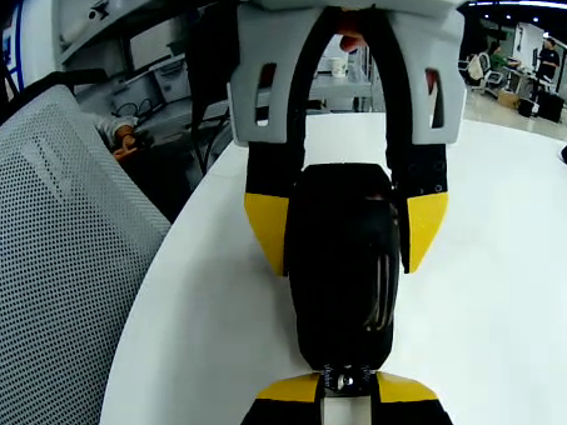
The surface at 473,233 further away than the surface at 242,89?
Yes
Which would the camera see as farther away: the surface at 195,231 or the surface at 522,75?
The surface at 522,75
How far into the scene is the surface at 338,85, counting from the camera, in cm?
83.4 cm
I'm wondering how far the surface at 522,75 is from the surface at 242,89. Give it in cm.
510.4 cm
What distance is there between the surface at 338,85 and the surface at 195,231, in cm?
79.4 cm
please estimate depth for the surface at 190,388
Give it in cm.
12.4 cm
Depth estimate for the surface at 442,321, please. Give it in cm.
12.5 cm
